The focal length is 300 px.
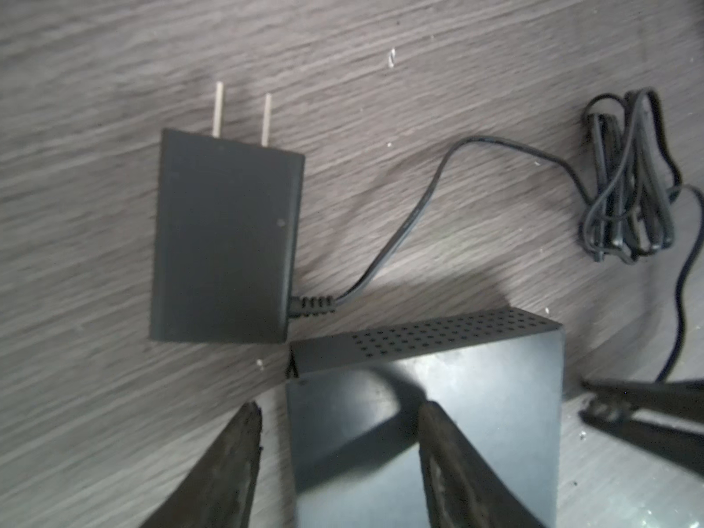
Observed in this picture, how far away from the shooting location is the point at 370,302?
0.378 feet

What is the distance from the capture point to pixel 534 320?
0.119 meters

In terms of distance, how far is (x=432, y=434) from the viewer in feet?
0.275

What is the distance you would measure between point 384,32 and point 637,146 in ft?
0.383

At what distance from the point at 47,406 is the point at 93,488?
1.16 inches

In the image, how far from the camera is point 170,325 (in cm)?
7.1

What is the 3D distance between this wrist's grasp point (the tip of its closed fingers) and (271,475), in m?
0.040

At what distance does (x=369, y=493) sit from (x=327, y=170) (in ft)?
0.326

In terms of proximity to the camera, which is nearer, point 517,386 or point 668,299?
point 517,386

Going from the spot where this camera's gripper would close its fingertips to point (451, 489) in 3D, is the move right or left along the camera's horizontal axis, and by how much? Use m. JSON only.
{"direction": "right", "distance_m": 0.029}

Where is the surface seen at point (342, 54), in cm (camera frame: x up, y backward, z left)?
(6.8, -10.0, 0.4)

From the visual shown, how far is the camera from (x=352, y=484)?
92 millimetres

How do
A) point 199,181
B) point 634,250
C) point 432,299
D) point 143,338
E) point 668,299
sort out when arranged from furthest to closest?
1. point 668,299
2. point 634,250
3. point 432,299
4. point 143,338
5. point 199,181

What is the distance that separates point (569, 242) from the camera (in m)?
0.143

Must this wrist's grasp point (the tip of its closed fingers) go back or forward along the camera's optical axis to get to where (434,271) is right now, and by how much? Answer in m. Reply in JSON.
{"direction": "forward", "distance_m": 0.027}

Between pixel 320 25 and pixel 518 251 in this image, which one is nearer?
pixel 320 25

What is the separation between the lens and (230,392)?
0.103 meters

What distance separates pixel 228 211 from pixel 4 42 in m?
0.076

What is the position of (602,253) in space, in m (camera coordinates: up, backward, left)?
(0.005, -0.147, -0.119)

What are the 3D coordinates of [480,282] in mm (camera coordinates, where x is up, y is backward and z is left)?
(-7, -130, -55)

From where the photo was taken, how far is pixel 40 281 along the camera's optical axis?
3.20 inches

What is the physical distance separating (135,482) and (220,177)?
0.328 feet

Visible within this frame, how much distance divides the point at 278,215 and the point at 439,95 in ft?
0.266

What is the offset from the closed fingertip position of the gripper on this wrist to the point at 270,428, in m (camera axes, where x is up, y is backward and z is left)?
(-0.009, -0.014, 0.024)

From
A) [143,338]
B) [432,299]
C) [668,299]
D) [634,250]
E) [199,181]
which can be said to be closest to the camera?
[199,181]

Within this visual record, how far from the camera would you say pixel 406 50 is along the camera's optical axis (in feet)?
0.350

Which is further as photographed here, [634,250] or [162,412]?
[634,250]
